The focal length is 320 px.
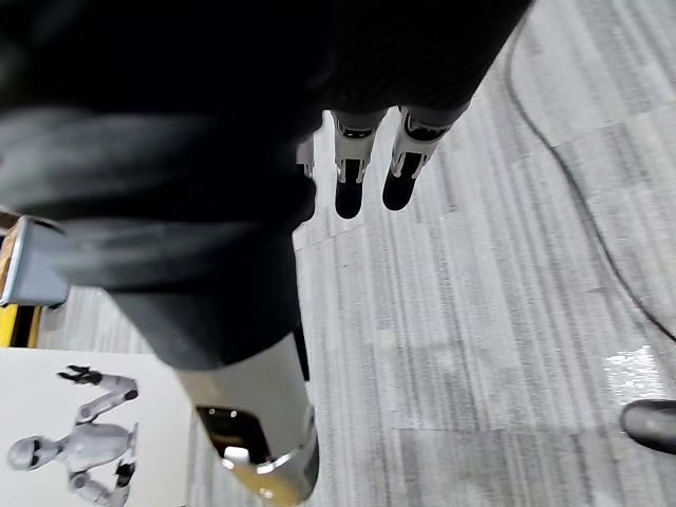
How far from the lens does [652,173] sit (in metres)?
0.481

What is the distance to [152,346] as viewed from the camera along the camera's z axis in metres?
0.064

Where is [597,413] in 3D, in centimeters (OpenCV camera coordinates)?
(39.7, 21.5, 45.5)

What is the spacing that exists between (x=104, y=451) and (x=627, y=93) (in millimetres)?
1333

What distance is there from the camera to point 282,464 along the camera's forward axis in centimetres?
8.2

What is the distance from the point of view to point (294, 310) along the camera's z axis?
2.85 inches

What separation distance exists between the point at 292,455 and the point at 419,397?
0.584 meters

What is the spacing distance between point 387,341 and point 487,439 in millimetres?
237

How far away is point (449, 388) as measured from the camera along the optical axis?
574 mm

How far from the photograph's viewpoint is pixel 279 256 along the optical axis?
0.063m

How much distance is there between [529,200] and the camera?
0.566 m

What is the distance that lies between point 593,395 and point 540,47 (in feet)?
2.085

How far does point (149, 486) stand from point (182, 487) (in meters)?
0.097

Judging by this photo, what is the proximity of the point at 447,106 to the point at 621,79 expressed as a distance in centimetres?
71.0

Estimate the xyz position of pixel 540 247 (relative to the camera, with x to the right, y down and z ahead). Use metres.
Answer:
(0.369, -0.032, 0.543)

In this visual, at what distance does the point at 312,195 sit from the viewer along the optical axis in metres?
0.068

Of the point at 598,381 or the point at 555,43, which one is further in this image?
the point at 555,43

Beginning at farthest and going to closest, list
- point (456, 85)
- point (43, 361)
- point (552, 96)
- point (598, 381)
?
1. point (43, 361)
2. point (552, 96)
3. point (598, 381)
4. point (456, 85)

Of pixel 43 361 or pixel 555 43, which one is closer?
pixel 555 43

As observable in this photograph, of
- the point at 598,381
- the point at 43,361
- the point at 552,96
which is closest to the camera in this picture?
the point at 598,381

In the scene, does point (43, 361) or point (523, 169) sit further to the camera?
point (43, 361)

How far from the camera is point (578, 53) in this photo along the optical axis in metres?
0.568

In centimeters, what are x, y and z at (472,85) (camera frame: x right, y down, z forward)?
(3.4, -4.2, 7.4)
